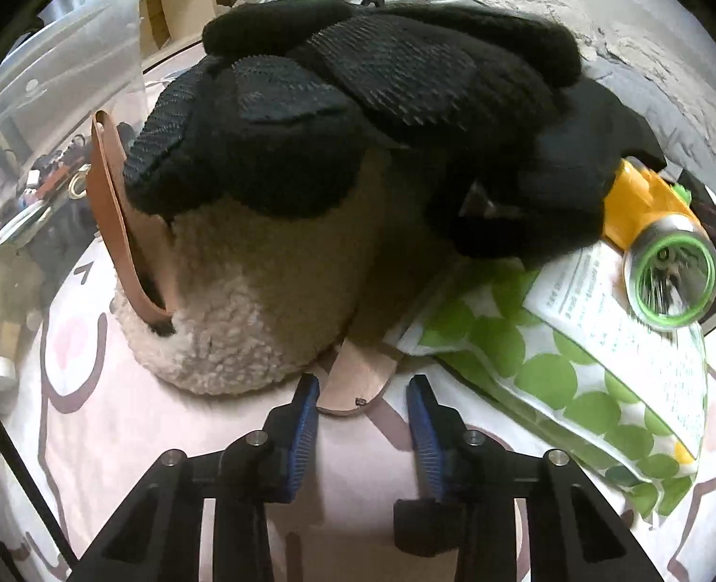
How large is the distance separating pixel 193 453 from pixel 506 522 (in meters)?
0.14

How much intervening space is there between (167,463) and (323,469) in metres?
0.07

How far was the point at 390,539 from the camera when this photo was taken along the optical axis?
0.304ft

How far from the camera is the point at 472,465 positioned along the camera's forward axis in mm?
64

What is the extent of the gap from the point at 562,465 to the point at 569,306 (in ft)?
0.23

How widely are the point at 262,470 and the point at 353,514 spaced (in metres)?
0.07

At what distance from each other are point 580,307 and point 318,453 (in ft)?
0.43

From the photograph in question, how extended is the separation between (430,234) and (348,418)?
93 mm

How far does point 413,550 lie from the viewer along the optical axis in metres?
0.09

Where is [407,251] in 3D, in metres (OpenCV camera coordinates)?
(0.023, -0.018, 0.135)

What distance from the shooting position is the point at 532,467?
0.06 meters

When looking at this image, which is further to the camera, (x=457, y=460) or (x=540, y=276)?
(x=540, y=276)

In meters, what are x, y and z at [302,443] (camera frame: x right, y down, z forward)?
(-0.018, 0.047, 0.081)

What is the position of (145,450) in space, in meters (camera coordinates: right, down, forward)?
(-0.115, 0.083, 0.109)

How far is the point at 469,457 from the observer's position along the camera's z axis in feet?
0.22

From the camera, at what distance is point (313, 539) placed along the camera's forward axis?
0.306 feet

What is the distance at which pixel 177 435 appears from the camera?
0.12 m

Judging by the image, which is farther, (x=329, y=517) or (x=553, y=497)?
(x=329, y=517)

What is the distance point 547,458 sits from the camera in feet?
0.20

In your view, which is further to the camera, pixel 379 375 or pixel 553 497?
pixel 379 375

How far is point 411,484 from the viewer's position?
10.7cm
